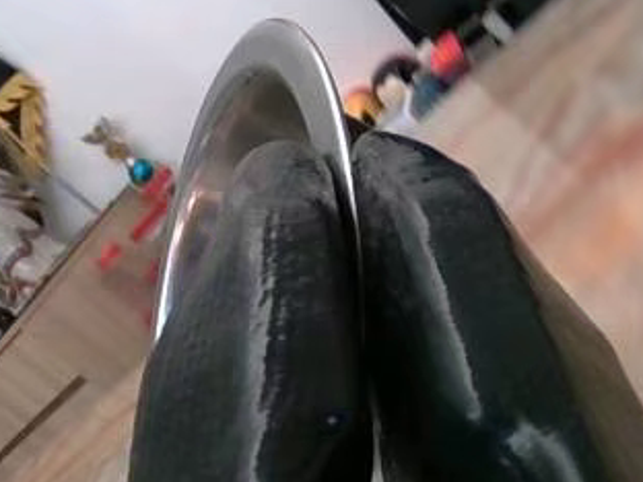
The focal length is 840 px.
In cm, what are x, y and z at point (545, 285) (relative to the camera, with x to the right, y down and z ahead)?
(1.8, 0.4, 7.0)

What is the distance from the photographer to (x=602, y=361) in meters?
0.069

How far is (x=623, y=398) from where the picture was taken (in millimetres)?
69

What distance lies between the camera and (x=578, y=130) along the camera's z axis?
526 mm

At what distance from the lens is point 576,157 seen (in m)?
0.498

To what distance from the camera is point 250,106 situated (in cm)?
14.6

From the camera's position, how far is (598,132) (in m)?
0.498

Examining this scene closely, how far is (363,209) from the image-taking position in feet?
0.263

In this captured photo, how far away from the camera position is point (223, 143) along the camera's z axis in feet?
0.525

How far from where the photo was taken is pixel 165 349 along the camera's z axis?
6.8 centimetres
